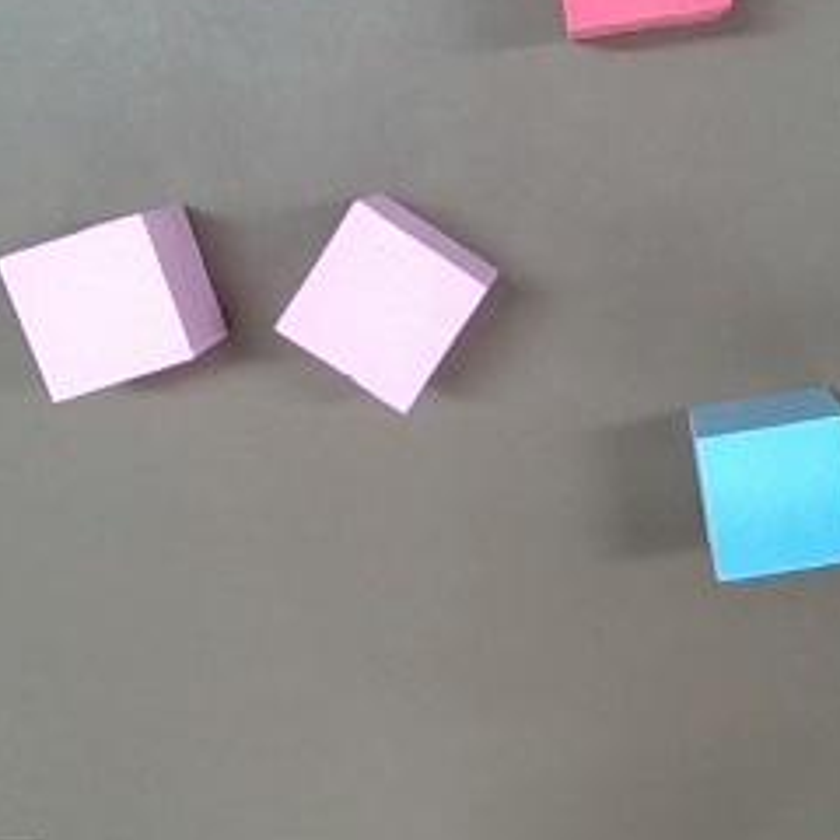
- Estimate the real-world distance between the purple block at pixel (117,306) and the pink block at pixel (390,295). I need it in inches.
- 4.2 inches
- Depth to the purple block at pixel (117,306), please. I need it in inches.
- 20.6 inches
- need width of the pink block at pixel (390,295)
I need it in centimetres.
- 6.0 centimetres
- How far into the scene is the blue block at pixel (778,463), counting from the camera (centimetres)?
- 53.0 centimetres
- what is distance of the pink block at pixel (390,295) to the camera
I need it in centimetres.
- 52.0 centimetres
